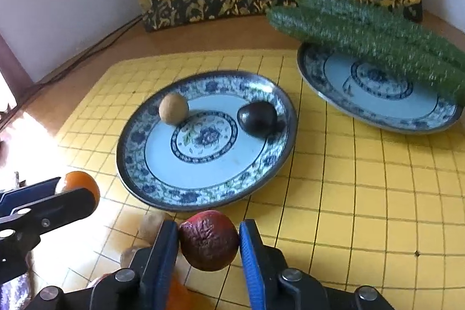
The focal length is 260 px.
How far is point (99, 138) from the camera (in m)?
0.252
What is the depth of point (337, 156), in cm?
16.9
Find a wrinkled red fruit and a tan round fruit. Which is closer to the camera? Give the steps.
Wrinkled red fruit: at (208, 237), depth ≈ 11.1 cm
Tan round fruit: at (173, 107), depth ≈ 21.0 cm
Compare the depths: 11.1 < 21.0
Closer: wrinkled red fruit
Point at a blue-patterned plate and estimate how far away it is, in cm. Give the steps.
Location: (201, 164)
Endpoints: (119, 175), (293, 106)
Size in pixels = √((293 − 119)² + (175 − 106)²) = 187 px
True size ≈ 14.5 cm
Depth = focal length × true size / size in pixels = 260 × 14.5 / 187 = 20.2 cm
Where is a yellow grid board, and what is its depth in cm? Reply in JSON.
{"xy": [395, 212], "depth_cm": 13.2}
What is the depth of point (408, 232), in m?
0.122
